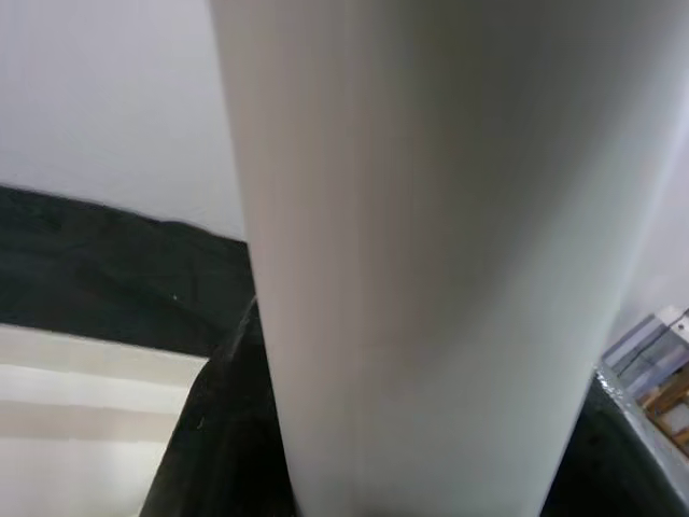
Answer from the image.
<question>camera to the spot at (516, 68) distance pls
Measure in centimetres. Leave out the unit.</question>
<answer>4.0</answer>
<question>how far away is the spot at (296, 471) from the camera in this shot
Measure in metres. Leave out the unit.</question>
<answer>0.063</answer>
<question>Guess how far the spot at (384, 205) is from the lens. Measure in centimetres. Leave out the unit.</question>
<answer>4.7</answer>
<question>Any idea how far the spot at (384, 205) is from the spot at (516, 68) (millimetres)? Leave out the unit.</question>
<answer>18</answer>
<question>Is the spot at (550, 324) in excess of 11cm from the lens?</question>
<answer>nope</answer>
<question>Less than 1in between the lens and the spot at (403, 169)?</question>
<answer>nope</answer>
